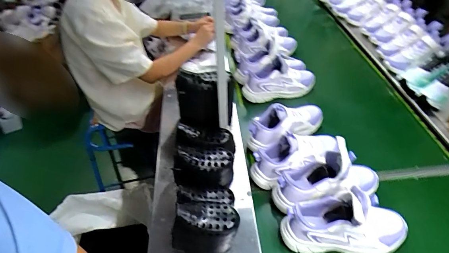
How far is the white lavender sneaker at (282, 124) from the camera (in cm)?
85.6
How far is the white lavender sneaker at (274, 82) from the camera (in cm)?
102.4
